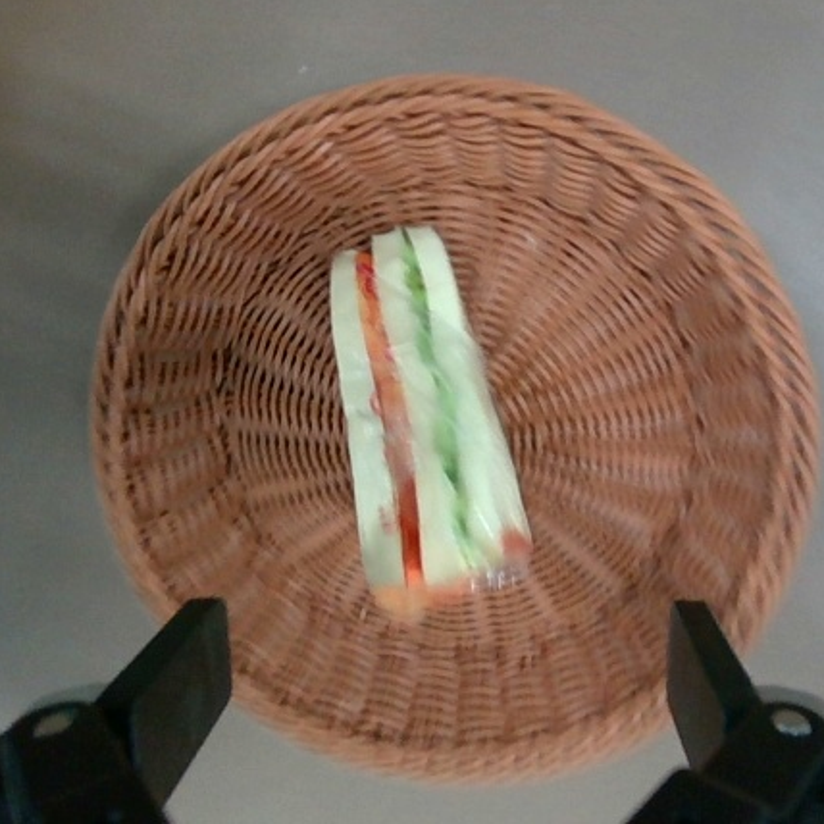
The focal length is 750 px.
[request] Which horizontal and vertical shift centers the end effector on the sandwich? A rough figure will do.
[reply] Left: 18mm, up: 19mm.
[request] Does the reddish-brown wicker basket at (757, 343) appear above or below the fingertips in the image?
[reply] Above.
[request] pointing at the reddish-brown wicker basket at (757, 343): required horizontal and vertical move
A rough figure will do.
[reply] Right: 105mm, up: 43mm.
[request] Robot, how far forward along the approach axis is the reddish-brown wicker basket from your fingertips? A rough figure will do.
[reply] Roughly 121mm.
